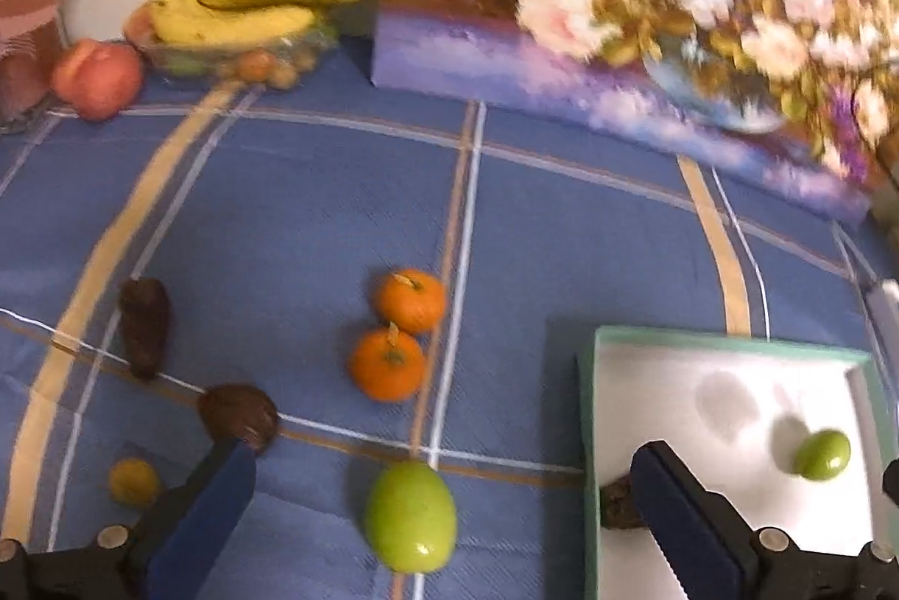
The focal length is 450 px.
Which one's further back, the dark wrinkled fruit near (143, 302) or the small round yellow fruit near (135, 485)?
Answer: Comparing the dark wrinkled fruit near (143, 302) with the small round yellow fruit near (135, 485), the object at greater depth is the dark wrinkled fruit.
